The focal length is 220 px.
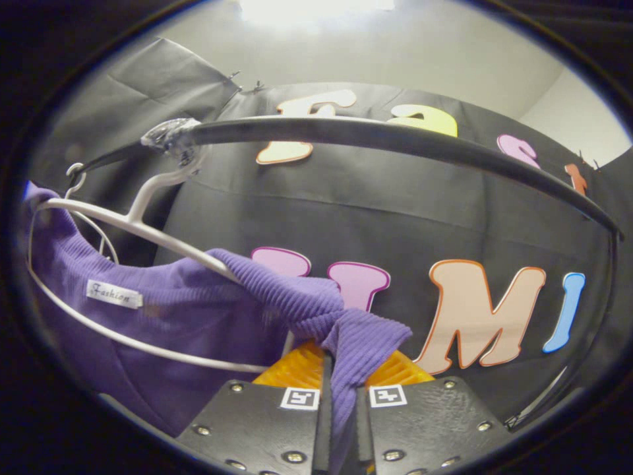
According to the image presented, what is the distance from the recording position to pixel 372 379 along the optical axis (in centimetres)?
7.2

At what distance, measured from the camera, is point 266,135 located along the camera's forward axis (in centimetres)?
10.2

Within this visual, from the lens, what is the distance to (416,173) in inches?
17.40

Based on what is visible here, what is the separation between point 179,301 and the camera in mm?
110

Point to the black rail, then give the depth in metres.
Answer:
(391, 138), 0.089 metres

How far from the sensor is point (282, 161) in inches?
21.52

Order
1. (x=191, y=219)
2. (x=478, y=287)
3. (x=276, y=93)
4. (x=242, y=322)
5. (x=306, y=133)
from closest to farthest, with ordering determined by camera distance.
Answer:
(x=306, y=133)
(x=242, y=322)
(x=478, y=287)
(x=191, y=219)
(x=276, y=93)

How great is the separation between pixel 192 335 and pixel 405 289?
0.379m

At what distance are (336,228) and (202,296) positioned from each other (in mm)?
364

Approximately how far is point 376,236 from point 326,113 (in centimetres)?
47.1

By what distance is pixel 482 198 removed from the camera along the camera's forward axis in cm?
38.4

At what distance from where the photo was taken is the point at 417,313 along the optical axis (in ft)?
1.187

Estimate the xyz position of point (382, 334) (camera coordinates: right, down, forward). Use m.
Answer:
(0.033, 0.056, 0.094)

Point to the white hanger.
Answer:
(134, 227)

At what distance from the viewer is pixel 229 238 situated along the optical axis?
50.8cm

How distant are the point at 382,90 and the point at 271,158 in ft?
1.644

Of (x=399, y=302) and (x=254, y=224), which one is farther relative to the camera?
(x=254, y=224)

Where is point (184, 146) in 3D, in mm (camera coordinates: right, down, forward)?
(-91, -69, 110)

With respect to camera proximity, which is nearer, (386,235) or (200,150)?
(200,150)
